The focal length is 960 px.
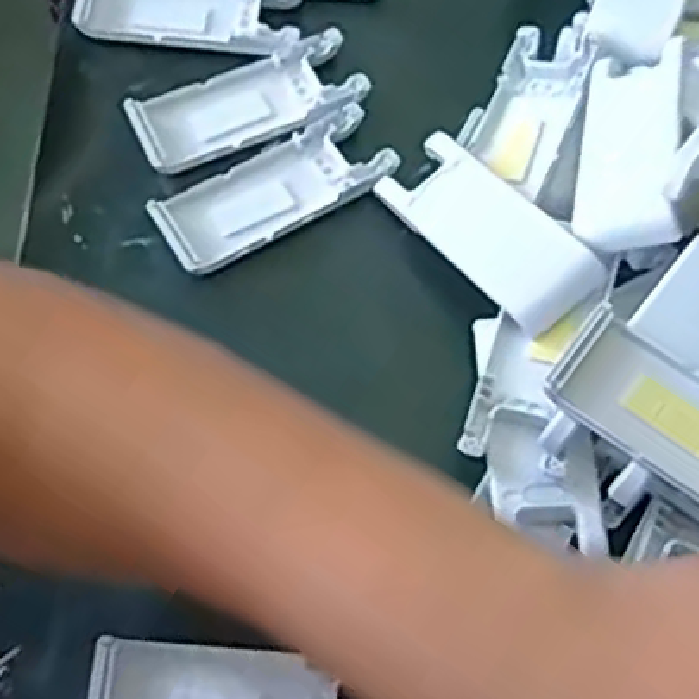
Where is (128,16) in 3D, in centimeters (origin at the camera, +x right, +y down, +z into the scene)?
(-10.5, -15.7, 45.9)

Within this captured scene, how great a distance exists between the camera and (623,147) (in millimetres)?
393

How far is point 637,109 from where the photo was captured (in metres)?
0.401

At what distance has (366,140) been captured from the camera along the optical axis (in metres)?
0.443

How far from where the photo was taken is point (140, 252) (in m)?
0.413

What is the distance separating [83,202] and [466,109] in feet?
0.579

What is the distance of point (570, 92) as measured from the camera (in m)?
0.430

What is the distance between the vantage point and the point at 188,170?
16.85 inches

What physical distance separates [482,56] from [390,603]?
317 millimetres

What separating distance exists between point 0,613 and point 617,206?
0.278m

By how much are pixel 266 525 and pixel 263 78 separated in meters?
0.289

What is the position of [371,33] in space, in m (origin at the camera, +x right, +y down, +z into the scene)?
(0.010, -0.150, 0.467)

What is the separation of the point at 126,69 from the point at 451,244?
176mm

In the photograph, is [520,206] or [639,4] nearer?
[520,206]

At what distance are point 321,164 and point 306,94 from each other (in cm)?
4.0

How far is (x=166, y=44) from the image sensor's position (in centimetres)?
45.5

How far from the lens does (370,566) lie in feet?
0.691

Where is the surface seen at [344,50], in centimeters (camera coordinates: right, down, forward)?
(-0.3, -14.0, 46.0)

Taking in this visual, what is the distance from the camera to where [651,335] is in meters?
0.350
